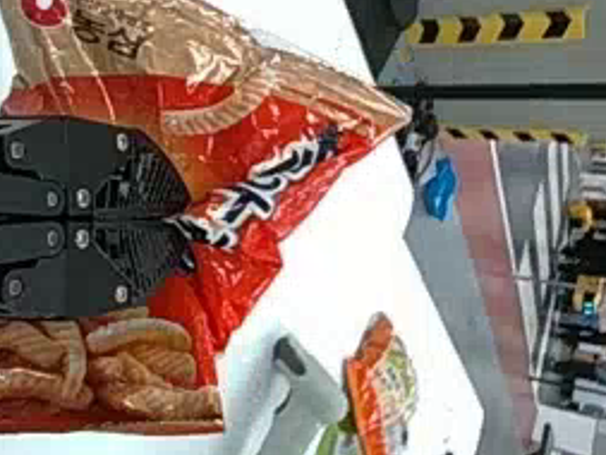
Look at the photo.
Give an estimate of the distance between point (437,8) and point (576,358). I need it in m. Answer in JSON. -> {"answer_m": 6.179}
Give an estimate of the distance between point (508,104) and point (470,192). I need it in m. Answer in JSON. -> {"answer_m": 1.289}
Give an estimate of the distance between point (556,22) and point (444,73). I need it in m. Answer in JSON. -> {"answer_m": 0.532}
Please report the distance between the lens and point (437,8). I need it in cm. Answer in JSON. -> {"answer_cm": 241.6}
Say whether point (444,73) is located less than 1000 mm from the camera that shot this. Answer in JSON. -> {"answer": false}
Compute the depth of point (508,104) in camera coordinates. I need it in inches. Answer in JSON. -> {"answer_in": 97.9}
